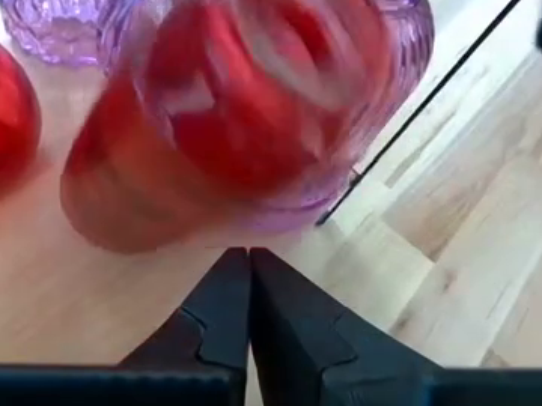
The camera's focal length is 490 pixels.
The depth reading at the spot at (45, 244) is 18 cm.
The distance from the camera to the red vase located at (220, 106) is 10 cm.
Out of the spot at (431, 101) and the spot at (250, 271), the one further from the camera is the spot at (431, 101).
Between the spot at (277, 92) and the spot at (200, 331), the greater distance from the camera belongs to the spot at (277, 92).
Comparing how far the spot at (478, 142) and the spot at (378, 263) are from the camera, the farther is the spot at (478, 142).
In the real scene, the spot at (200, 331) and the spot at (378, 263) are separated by 22 cm, point to point.
